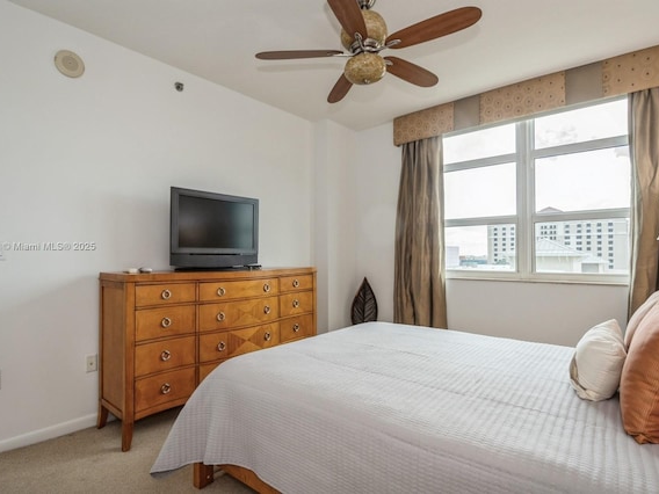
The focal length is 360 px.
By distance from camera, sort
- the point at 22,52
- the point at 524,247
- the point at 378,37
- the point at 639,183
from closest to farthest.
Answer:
1. the point at 378,37
2. the point at 22,52
3. the point at 639,183
4. the point at 524,247

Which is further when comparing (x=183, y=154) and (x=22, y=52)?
(x=183, y=154)

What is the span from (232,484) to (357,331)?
1.10m

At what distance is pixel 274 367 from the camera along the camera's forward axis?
1605mm

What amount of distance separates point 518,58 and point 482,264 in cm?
189

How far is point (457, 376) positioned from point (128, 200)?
8.26 ft

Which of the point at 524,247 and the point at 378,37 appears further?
the point at 524,247

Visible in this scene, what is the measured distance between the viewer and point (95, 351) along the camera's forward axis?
2.46 metres

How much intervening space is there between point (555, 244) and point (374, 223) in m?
1.87

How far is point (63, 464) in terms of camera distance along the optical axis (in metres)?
1.94

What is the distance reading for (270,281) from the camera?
2.97m

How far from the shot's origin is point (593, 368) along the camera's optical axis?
1279mm

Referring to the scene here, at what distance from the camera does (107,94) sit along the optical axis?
2569 millimetres

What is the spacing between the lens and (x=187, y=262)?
2.69 m

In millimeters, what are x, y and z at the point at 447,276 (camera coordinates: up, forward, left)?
(-315, 3872, -1245)

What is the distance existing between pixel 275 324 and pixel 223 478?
131cm

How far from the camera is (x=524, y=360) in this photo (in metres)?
1.78

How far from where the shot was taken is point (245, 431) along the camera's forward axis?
1.46m

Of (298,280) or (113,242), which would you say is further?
(298,280)

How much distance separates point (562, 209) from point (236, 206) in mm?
2919

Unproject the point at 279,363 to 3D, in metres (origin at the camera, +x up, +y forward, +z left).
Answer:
(-0.54, 1.65, 0.23)

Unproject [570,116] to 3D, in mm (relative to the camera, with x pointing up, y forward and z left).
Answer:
(1170, 3306, -2153)

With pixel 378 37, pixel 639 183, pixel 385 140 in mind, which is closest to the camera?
pixel 378 37
